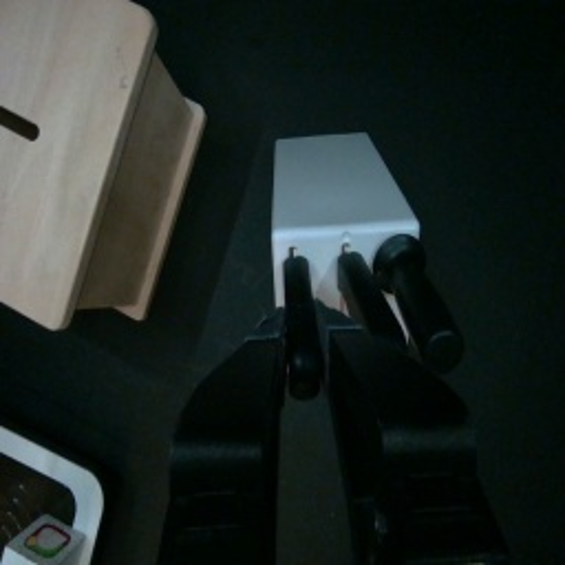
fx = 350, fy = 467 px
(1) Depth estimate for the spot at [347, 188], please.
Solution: Around 7.9 inches.
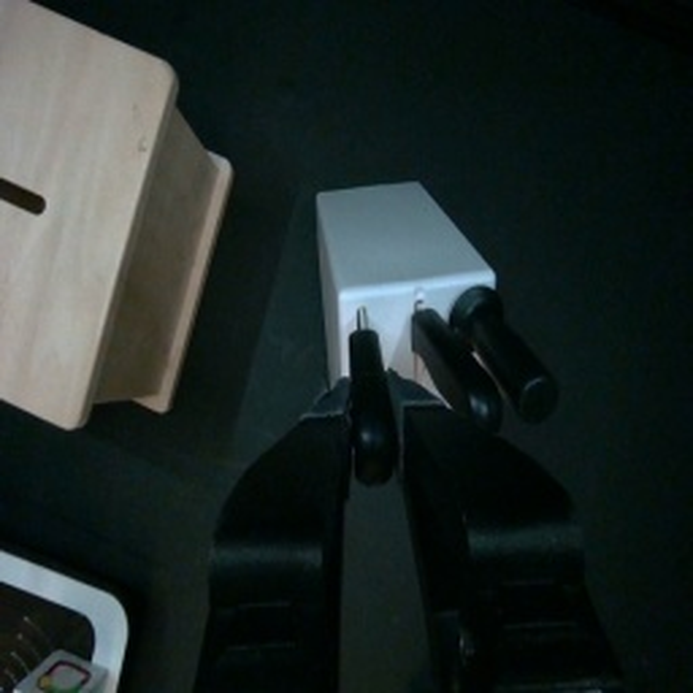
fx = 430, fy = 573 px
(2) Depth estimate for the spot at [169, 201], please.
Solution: Around 10.6 inches.
